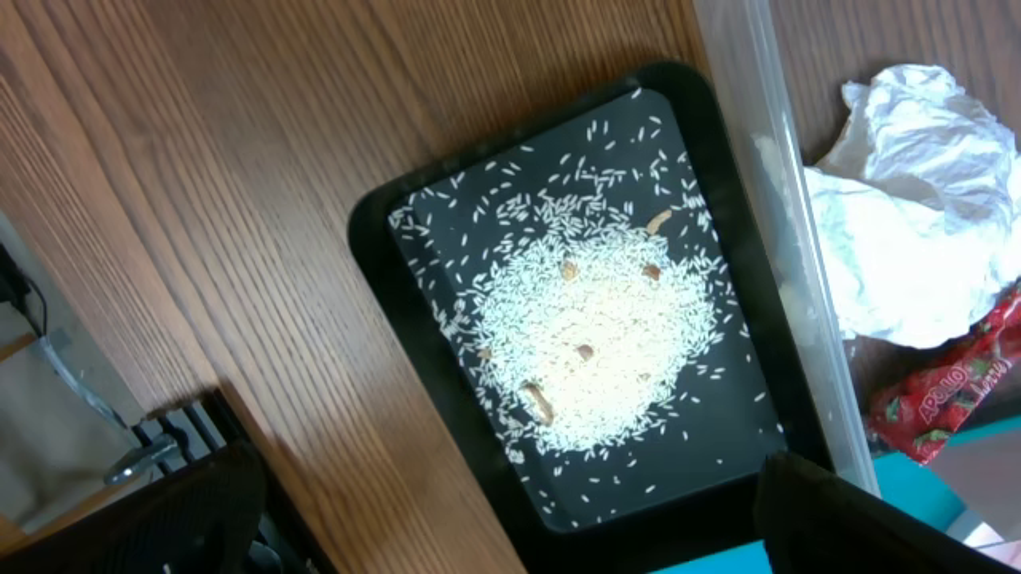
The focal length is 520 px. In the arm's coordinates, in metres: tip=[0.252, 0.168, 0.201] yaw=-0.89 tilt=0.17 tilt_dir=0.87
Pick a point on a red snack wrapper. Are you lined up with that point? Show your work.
Red snack wrapper: at (919, 408)
Spot straight below the gripper: (526, 237)
Offset right in the picture ~ 0.216 m
Offset up in the picture ~ -0.083 m
Picture right, in the arm's axes = (cos(yaw), sin(yaw)) = (cos(-0.89), sin(-0.89)) = (0.629, -0.777)
Picture up, in the arm's axes = (-sin(yaw), cos(yaw)) = (0.777, 0.629)
Move = offset right * picture right + offset up * picture up = 0.216 * (0.629, -0.777) + (-0.083) * (0.777, 0.629) = (0.071, -0.220) m
Target = tip + move = (0.252, 0.168) + (0.071, -0.220) = (0.323, -0.052) m
Length of the move = sqrt(0.071**2 + (-0.220)**2) = 0.231 m
Lined up (within 0.02 m)? 0.231 >= 0.02, so no
